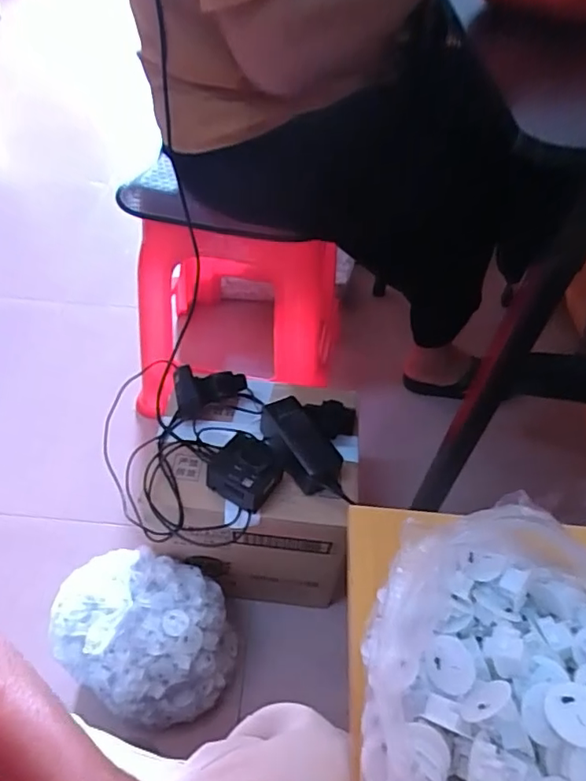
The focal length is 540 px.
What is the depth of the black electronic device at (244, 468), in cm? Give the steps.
Edge pixels: (265, 441), (223, 498)
Real span ≈ 9.0 cm
Apparent span = √((265 − 223)² + (498 − 441)²) = 71 px
Depth = focal length × real span ÷ apparent span = 540 × 9.0 ÷ 71 = 68.5 cm
